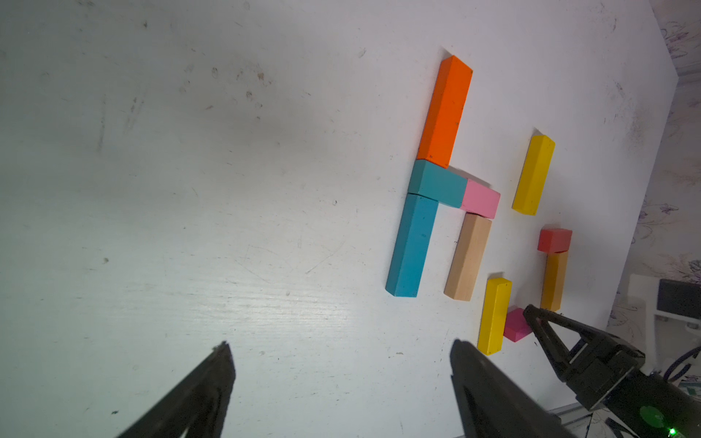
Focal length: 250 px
### whats closer to the camera point (x=532, y=125) or point (x=197, y=193)
point (x=197, y=193)

### How far into the scene is point (x=447, y=207), counting from the camera? I need it in cm.
25.6 centimeters

### how far behind point (x=163, y=49), depth-wise, is point (x=183, y=345)? I need it in cm.
2.7 centimeters

### Point (x=362, y=415) and point (x=160, y=80): which one is nearer to the camera?
point (x=160, y=80)

### Work out how far point (x=362, y=415) is from point (x=160, y=80). I need it in cm.
30.6 centimeters

